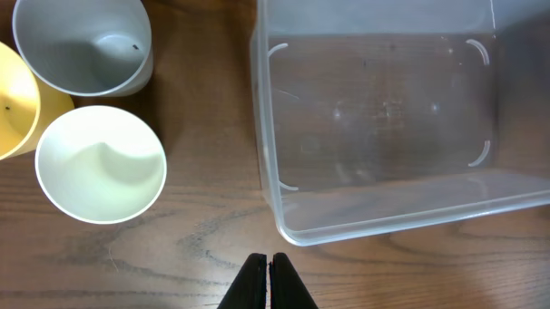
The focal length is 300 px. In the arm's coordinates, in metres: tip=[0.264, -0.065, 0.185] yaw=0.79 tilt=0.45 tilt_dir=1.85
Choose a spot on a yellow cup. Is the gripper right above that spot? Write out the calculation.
Yellow cup: at (16, 104)
Spot straight below the gripper: (214, 184)
Gap right in the image ≈ -0.162 m
Gap up in the image ≈ 0.070 m
Image right, in the arm's axes = (cos(yaw), sin(yaw)) = (cos(0.79), sin(0.79)) = (0.704, 0.710)
Image up, in the arm's axes = (-sin(yaw), cos(yaw)) = (-0.710, 0.704)
Move = gap right * image right + gap up * image up = -0.162 * (0.704, 0.710) + 0.070 * (-0.710, 0.704) = (-0.164, -0.066) m
Target = tip + move = (0.264, -0.065) + (-0.164, -0.066) = (0.100, -0.131) m
Distance to move = sqrt((-0.164)^2 + (-0.066)^2) = 0.177 m
Lined up (within 0.02 m)? 0.177 >= 0.02, so no
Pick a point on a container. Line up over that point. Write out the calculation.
Container: at (401, 82)
Spot straight below the gripper: (214, 184)
Gap right in the image ≈ 0.201 m
Gap up in the image ≈ 0.109 m
Image right, in the arm's axes = (cos(yaw), sin(yaw)) = (cos(0.79), sin(0.79)) = (0.704, 0.710)
Image up, in the arm's axes = (-sin(yaw), cos(yaw)) = (-0.710, 0.704)
Move = gap right * image right + gap up * image up = 0.201 * (0.704, 0.710) + 0.109 * (-0.710, 0.704) = (0.064, 0.219) m
Target = tip + move = (0.264, -0.065) + (0.064, 0.219) = (0.328, 0.154) m
Distance to move = sqrt(0.064^2 + 0.219^2) = 0.228 m
Lined up before moving (within 0.02 m)? 0.228 >= 0.02, so no
